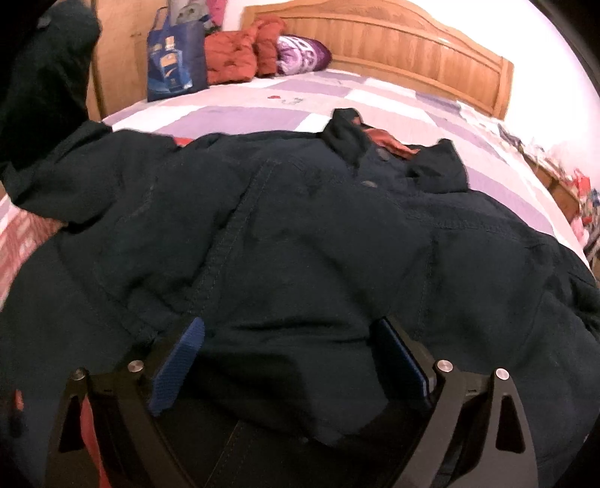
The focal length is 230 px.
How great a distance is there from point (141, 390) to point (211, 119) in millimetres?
504

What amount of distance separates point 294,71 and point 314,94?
584 millimetres

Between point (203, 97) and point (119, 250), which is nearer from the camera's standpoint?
point (119, 250)

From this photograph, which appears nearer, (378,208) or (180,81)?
(378,208)

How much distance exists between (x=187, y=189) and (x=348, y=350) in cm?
12.6

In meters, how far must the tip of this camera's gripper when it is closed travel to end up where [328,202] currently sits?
0.070

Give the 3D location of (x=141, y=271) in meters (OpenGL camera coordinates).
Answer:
(-0.082, -0.009, -0.104)

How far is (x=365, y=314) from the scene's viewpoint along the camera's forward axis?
0.111m

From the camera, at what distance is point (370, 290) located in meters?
0.113

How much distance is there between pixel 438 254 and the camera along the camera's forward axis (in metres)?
0.128

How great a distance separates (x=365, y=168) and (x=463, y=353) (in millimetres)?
167

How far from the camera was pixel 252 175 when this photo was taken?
0.486 ft

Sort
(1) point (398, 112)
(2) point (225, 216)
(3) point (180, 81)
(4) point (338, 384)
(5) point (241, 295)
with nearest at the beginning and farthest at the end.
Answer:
1. (4) point (338, 384)
2. (5) point (241, 295)
3. (2) point (225, 216)
4. (1) point (398, 112)
5. (3) point (180, 81)

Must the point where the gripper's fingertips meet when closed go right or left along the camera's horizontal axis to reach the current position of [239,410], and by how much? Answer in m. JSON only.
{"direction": "left", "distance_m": 0.025}

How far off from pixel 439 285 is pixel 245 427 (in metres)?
0.131

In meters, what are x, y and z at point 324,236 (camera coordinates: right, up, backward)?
(0.017, 0.009, -0.120)

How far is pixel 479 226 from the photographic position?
13.4 cm

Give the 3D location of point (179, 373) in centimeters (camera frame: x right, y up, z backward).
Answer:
(-4.4, -4.6, -7.4)

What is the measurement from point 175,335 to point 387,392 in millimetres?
95

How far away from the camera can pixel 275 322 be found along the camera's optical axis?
10.1 cm

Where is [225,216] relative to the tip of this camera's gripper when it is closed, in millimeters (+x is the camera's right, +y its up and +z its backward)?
(-42, 60, -5)

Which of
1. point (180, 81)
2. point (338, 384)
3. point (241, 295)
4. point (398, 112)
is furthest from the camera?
point (180, 81)

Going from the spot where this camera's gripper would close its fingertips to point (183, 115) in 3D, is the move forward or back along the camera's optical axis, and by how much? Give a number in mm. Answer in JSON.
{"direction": "forward", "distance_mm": 330}

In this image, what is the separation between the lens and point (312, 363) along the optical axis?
0.092m

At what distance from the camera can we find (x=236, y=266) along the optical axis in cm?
11.7

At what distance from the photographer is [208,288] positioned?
113 mm

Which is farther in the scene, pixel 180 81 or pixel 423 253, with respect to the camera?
pixel 180 81
